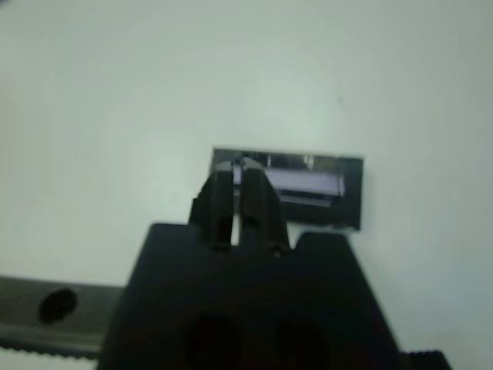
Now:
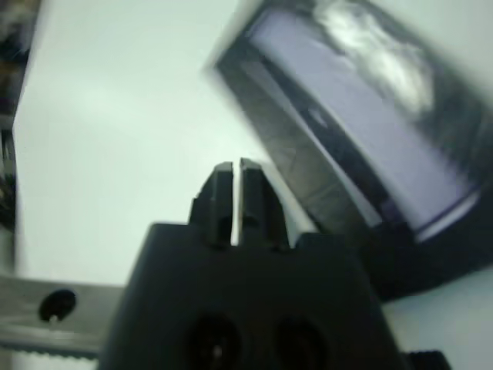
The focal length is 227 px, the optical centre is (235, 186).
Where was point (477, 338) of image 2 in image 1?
[398, 223]
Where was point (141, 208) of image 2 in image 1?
[176, 156]
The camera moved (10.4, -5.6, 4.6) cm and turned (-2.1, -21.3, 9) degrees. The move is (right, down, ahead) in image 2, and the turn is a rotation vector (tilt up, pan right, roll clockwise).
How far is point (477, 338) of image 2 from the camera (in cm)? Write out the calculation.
Same point in image 1: (398, 223)
Lens distortion: too large to triangulate
Depth by eye ~ 7.5 cm
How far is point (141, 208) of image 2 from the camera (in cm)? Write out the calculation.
Same point in image 1: (176, 156)
Lens distortion: small
With the camera's turn undone = (176, 156) rotated by (2.1, 21.3, -9) degrees = (257, 151)
Shift in x = 257 - 141 = 116 px
Pixels from centre = 257 - 235 = 22 px
Depth = (focal length * move right - pixels from centre * move ahead) / shift = (227 * 10.4 - 22 * 4.6) / 116 = (2360.8 - 101.2) / 116 = 2259.6 / 116 = 19.5 cm
